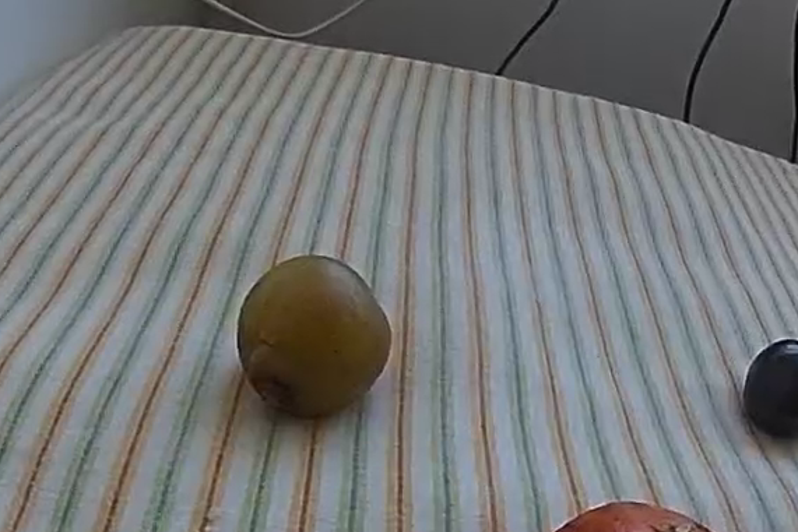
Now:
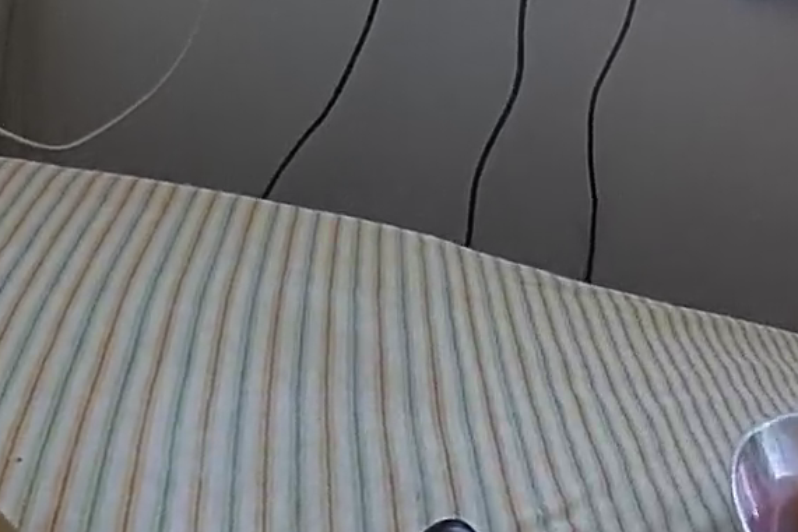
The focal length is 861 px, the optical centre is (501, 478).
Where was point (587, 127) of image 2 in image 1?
[794, 37]
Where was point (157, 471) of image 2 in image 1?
[495, 291]
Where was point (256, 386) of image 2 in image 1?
[564, 230]
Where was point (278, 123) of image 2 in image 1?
[499, 24]
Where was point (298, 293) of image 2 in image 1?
[577, 158]
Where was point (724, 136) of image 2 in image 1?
out of view
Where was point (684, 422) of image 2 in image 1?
out of view
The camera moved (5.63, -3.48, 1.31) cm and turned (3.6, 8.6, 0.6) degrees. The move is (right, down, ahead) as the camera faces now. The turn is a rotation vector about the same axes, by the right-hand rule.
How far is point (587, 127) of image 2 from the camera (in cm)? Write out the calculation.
Same point in image 1: (794, 37)
Lens distortion: too large to triangulate
Depth ~ 50.2 cm
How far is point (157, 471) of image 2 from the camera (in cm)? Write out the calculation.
Same point in image 1: (495, 291)
Lens distortion: too large to triangulate
Depth ~ 22.1 cm
